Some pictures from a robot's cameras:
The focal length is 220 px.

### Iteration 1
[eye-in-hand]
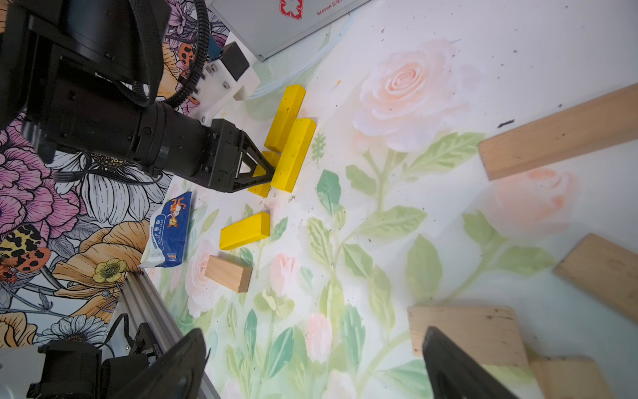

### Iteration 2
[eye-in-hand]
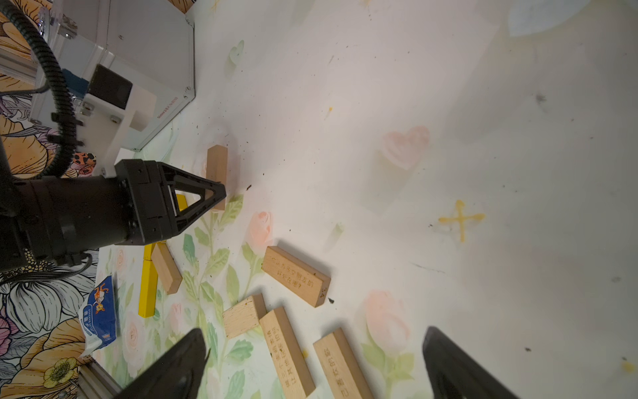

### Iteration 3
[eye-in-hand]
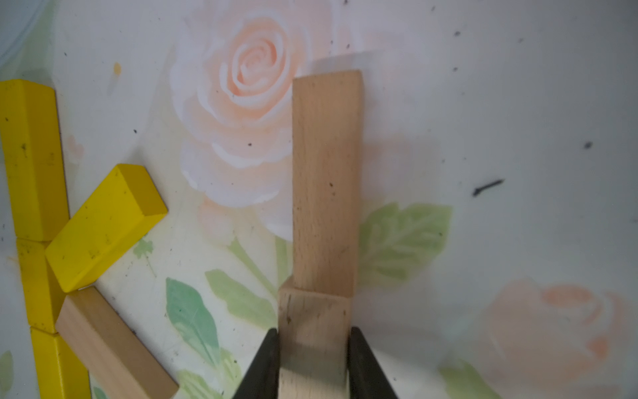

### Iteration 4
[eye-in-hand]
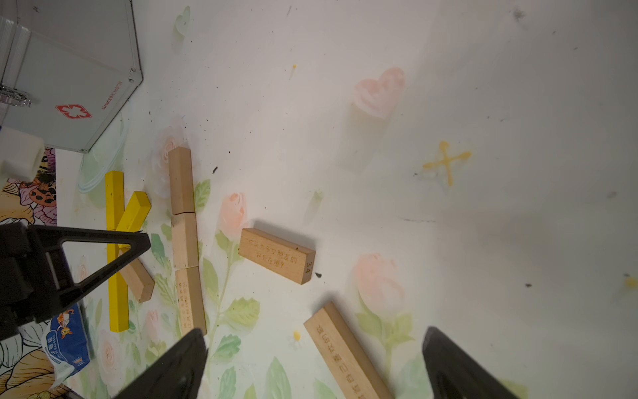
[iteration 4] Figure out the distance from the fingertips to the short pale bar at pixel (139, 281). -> That's about 0.333 m.
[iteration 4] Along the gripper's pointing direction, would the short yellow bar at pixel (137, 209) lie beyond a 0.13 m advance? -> yes
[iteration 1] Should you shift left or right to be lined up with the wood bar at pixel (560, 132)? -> Right, judging by the image.
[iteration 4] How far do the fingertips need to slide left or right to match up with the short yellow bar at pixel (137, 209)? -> 0.257 m left, roughly.
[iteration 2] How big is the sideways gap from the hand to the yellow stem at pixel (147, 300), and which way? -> 0.300 m left.
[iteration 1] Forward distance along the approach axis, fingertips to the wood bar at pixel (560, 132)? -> Roughly 0.083 m ahead of the tips.
